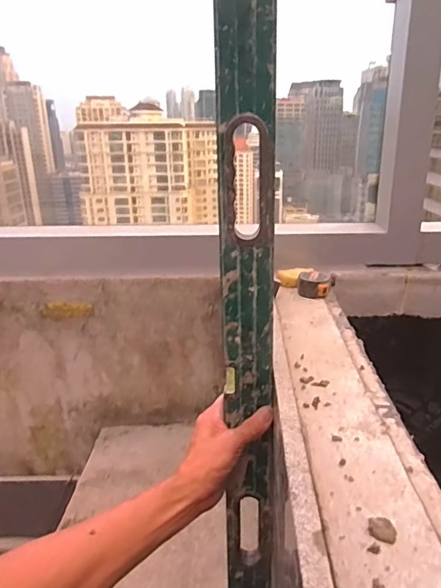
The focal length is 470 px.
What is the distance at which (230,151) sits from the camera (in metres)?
0.47

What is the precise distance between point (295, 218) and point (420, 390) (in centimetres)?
64.0

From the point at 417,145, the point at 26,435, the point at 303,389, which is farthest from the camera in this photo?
the point at 26,435

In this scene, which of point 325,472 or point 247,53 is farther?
point 325,472

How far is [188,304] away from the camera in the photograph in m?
1.24

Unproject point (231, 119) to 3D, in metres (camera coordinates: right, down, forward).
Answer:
(0.012, -0.169, 0.460)

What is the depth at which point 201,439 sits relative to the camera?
0.55m

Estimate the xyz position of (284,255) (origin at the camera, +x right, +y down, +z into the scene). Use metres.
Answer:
(0.175, -0.104, 1.269)

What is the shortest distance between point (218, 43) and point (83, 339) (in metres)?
0.99

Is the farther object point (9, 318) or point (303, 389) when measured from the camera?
point (9, 318)

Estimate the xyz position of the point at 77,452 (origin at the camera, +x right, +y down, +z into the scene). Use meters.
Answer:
(-0.427, 0.479, 1.436)

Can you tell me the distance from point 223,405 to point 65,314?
0.80 metres

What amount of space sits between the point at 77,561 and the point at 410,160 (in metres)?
1.06

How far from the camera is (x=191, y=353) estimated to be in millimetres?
1288

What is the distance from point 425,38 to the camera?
1026mm

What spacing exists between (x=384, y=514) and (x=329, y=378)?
0.26 meters

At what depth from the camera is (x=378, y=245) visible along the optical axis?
1.20 meters

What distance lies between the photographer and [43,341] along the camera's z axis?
4.236 feet

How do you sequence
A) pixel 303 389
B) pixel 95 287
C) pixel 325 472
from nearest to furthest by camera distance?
pixel 325 472 → pixel 303 389 → pixel 95 287

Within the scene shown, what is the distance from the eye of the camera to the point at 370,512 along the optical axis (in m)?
0.44

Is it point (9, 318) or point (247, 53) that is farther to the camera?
point (9, 318)

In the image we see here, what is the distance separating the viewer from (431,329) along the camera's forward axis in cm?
128.6

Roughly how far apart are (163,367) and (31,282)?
0.41 m
